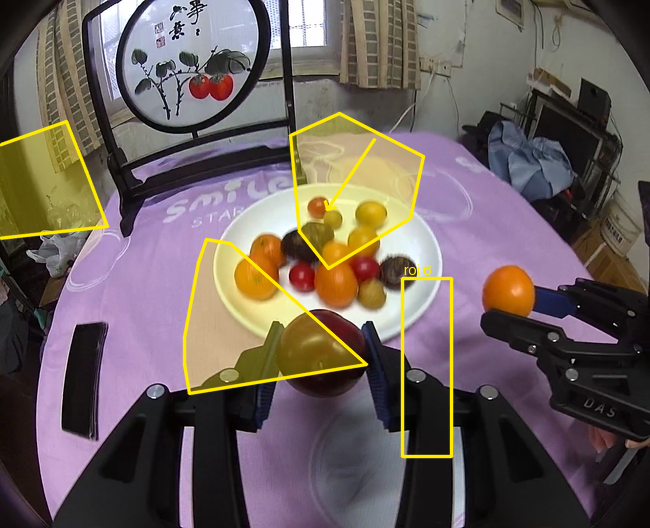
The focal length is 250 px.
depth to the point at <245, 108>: 83.5 cm
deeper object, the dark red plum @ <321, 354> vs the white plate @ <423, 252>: the white plate
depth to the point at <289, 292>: 26.4 cm
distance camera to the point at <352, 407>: 18.9 cm
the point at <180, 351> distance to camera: 22.0 cm
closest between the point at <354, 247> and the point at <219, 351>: the point at <219, 351>
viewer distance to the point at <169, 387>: 19.3 cm
